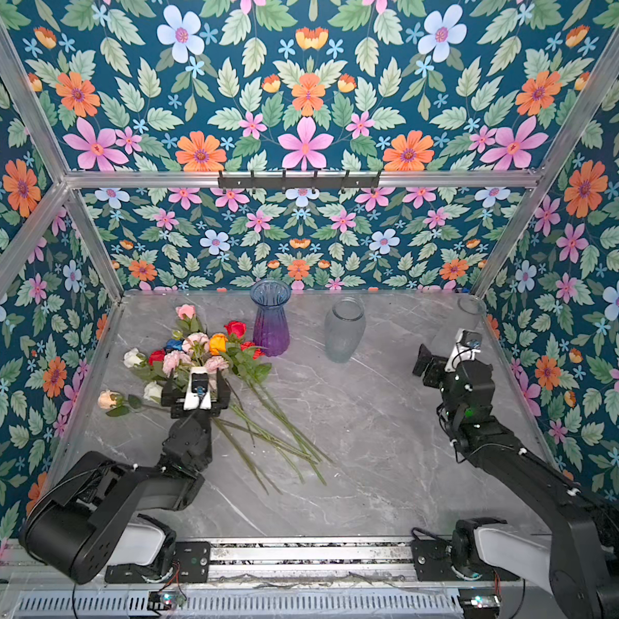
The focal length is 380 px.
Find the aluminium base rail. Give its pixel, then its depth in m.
(300, 579), 0.734 m
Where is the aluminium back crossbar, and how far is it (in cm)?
(303, 181), 94.3 cm
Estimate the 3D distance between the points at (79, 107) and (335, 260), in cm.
75.2
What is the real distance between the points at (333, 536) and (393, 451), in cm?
24.3
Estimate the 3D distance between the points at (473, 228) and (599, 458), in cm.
64.0
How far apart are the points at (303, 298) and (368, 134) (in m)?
0.509
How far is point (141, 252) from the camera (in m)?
1.135
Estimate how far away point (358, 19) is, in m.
0.703
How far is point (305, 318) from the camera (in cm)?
115.8
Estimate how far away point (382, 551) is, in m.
0.766
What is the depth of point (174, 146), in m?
0.890
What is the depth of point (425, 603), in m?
0.712
